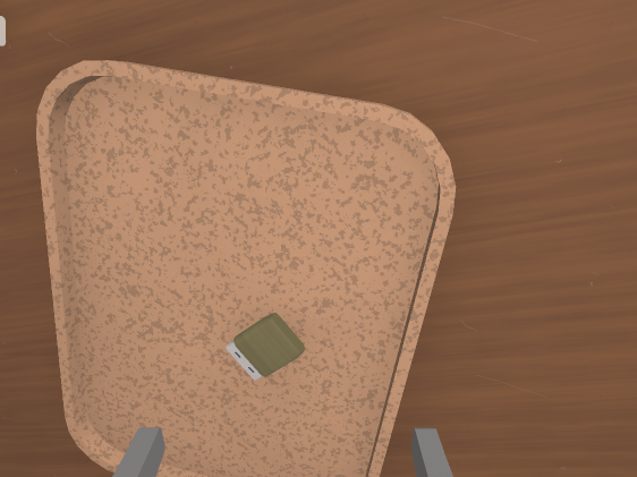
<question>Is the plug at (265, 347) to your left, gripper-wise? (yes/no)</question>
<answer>Yes</answer>
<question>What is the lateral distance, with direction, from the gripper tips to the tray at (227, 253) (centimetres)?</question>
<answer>Left: 3.9 centimetres</answer>
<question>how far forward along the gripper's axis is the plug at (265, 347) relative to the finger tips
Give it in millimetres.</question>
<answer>Around 96 millimetres</answer>
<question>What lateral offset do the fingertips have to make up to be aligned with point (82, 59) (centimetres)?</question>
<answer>Left: 10.5 centimetres</answer>
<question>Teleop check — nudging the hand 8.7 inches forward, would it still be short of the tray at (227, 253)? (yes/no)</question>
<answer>No</answer>
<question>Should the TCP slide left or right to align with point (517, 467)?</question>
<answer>Right</answer>
